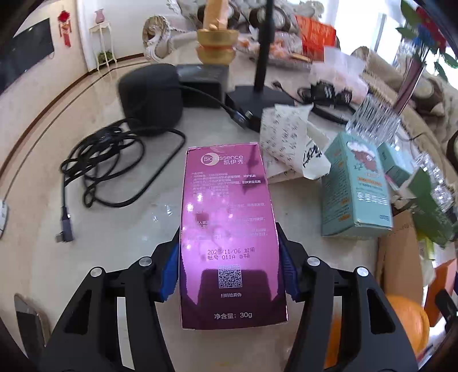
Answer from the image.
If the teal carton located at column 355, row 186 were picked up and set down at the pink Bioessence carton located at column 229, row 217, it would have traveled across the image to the left.
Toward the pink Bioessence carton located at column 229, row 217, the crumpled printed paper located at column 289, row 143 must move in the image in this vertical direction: down.
